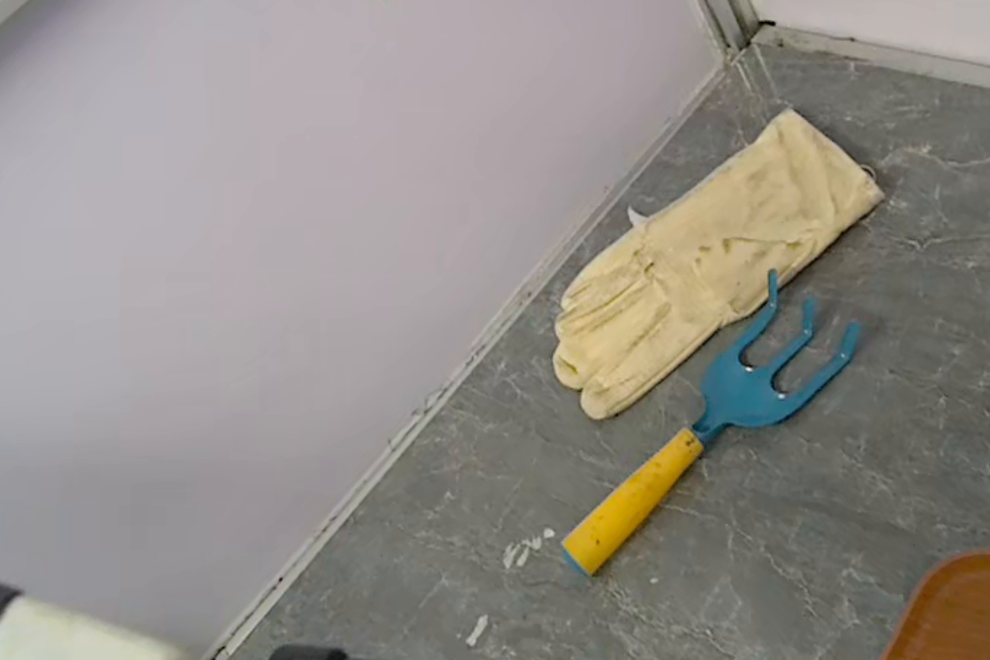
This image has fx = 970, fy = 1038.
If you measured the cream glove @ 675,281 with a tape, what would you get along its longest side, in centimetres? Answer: I'd guess 24.4 centimeters.
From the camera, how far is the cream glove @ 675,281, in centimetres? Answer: It's roughly 68.0 centimeters from the lens.
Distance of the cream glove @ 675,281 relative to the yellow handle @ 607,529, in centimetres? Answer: Roughly 18.0 centimeters.
